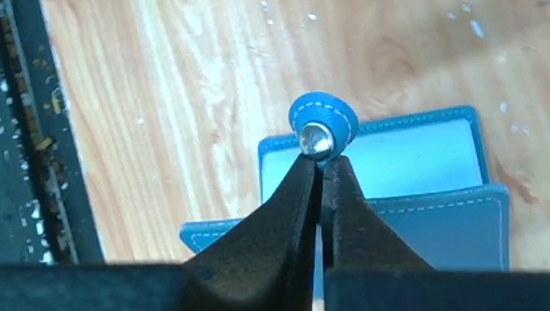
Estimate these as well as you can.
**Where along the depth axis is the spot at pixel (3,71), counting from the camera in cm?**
32.7

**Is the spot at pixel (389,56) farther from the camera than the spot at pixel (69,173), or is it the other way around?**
spot at pixel (69,173)

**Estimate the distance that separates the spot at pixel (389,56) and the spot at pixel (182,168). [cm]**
11.7

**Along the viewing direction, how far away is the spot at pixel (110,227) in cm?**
30.5

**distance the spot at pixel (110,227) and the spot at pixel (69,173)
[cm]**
4.4

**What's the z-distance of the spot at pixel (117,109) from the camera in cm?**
30.5

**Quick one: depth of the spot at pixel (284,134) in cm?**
27.8

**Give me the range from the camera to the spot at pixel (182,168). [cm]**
29.5

